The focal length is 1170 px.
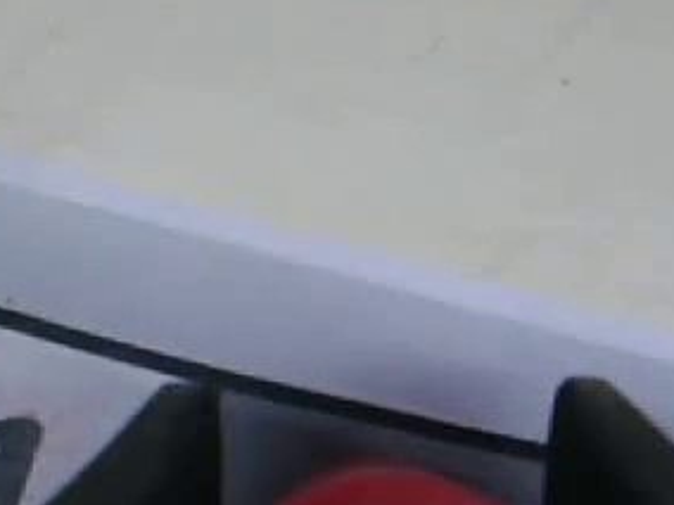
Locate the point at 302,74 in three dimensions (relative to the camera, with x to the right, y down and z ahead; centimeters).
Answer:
(-0.5, -2.4, 15.4)

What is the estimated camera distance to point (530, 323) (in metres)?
0.15

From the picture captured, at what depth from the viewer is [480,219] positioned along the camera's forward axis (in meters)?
0.15

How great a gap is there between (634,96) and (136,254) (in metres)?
0.07

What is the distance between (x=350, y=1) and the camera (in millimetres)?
155

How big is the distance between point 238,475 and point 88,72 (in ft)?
0.18

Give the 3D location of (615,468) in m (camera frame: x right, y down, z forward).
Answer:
(0.023, 0.018, 0.097)

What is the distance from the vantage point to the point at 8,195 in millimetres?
153

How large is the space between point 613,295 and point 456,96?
0.03 m

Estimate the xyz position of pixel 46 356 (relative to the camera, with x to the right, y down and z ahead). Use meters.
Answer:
(-0.037, 0.013, 0.150)

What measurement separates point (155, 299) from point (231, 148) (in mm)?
22

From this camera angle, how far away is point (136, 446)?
0.10 m

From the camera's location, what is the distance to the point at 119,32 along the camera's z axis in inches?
6.13

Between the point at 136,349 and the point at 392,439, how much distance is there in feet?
0.11

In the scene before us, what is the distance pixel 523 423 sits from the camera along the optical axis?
147 millimetres

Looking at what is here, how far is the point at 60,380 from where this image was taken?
0.491 feet

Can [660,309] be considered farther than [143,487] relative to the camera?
Yes

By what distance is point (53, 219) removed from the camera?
15.3 cm

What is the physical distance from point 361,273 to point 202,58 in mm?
36

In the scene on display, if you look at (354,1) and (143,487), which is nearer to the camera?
(143,487)
